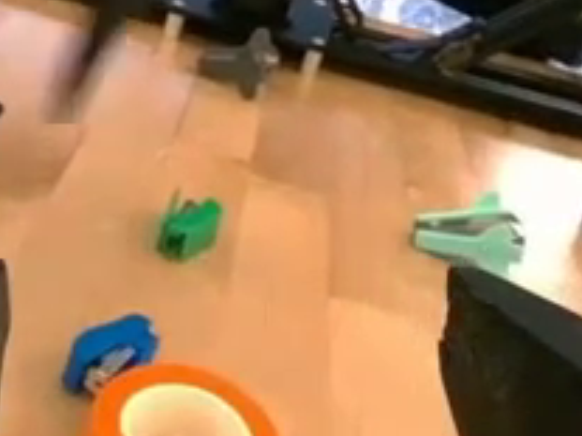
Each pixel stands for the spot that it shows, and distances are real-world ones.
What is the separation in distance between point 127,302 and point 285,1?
0.374m

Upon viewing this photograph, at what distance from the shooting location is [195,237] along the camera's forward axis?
429 mm

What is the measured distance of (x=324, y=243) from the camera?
48.0 centimetres

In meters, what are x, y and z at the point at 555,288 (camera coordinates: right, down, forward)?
(0.135, 0.036, 0.513)

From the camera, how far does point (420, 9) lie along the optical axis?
3.020ft

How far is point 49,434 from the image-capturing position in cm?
31.2

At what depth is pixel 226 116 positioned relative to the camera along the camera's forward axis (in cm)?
58.2

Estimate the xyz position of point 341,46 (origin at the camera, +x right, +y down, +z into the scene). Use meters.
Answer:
(0.036, -0.131, 0.703)

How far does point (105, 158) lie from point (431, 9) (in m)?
0.548

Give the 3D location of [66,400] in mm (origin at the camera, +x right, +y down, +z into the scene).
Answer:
(-82, 66, 327)

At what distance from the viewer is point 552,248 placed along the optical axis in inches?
21.78

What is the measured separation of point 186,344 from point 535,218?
286 mm

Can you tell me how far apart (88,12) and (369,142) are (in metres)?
0.241

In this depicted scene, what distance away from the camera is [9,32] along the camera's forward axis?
60.0 centimetres

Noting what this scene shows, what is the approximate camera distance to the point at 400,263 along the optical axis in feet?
1.598

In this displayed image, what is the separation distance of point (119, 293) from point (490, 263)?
8.02 inches

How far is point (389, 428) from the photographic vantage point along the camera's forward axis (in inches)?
14.67
